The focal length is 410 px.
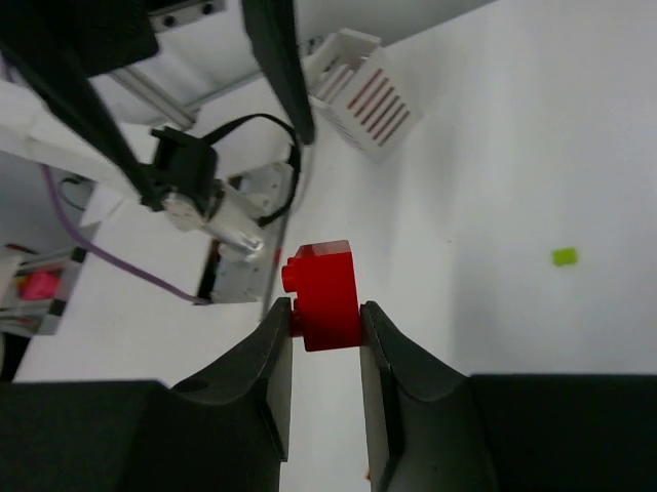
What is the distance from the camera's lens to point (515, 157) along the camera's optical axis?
1.216 feet

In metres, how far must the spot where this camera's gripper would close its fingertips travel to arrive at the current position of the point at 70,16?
0.158

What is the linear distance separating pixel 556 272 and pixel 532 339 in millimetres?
57

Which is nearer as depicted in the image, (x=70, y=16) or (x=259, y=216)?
(x=70, y=16)

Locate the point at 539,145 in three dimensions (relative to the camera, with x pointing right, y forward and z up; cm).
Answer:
(18.4, 36.2, 9.6)

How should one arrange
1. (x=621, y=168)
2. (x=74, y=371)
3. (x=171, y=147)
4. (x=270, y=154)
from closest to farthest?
(x=621, y=168)
(x=171, y=147)
(x=270, y=154)
(x=74, y=371)

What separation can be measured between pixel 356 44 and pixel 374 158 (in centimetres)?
11.9

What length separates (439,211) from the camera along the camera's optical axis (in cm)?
39.4

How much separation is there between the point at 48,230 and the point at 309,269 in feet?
6.832

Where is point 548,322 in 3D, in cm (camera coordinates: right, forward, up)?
(16.0, 30.1, -5.4)

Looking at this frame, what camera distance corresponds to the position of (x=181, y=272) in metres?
0.589

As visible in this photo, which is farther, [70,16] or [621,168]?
[621,168]

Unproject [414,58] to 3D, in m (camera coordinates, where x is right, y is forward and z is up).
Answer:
(0.098, 0.503, 0.241)

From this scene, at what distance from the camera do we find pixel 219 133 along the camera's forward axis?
18.39 inches

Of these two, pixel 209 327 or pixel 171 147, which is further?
pixel 209 327

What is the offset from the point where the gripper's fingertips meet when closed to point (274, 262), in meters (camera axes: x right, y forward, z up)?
(-0.072, 0.347, 0.007)

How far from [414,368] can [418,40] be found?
528mm

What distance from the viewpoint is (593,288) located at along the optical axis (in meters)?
0.293

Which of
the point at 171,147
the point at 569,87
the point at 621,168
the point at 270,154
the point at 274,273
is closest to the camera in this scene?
the point at 621,168

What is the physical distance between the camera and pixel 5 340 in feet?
2.943

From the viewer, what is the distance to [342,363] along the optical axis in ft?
1.267

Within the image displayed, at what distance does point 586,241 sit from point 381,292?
0.585 feet

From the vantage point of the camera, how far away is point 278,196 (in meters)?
0.522

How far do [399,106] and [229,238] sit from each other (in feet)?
0.812

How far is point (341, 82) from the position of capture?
0.462 m

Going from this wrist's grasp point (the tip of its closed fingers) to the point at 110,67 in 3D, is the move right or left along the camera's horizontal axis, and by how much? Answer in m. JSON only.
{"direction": "left", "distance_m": 0.105}

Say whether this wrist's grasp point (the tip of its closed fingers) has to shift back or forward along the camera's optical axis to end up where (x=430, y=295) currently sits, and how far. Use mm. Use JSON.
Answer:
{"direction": "forward", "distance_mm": 215}
